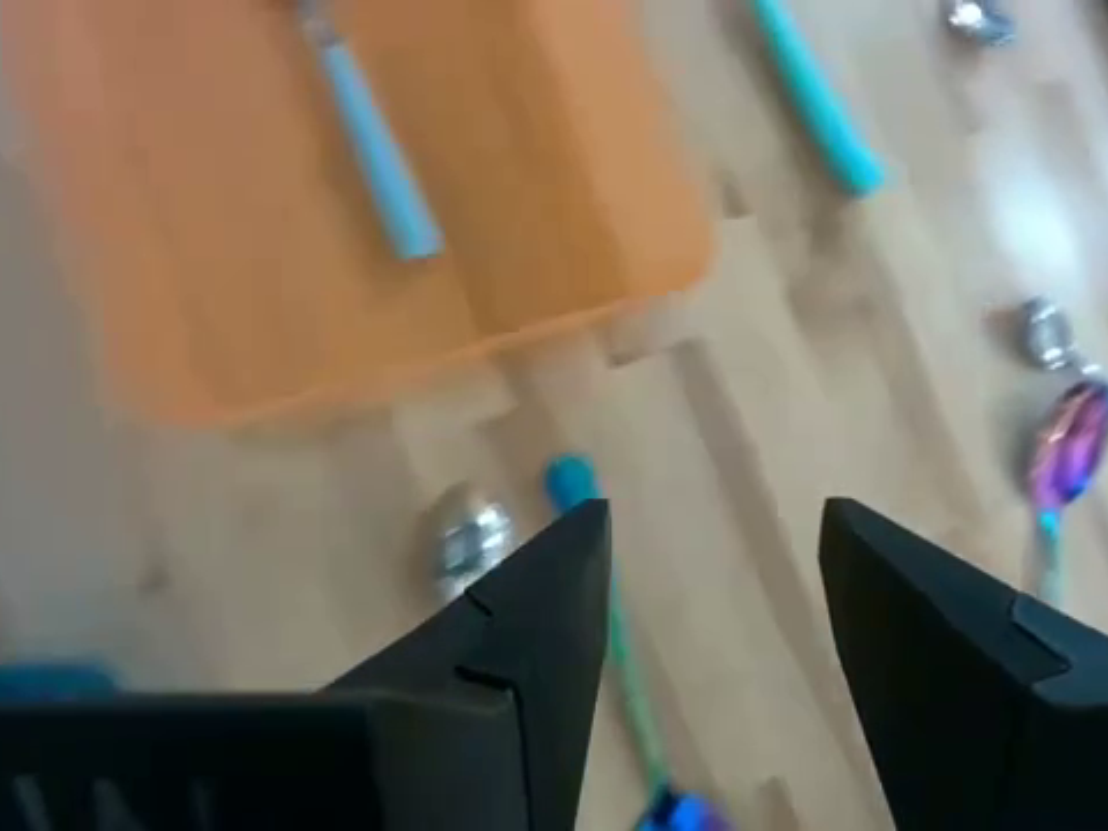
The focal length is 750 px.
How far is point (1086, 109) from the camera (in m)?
0.415
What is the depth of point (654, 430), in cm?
31.6
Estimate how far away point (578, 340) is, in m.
0.311
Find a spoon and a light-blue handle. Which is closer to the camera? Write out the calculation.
Spoon: pixel (1053, 354), depth ≈ 37.9 cm
Light-blue handle: pixel (414, 231), depth ≈ 28.8 cm
Compare the depths: 28.8 < 37.9
Answer: light-blue handle
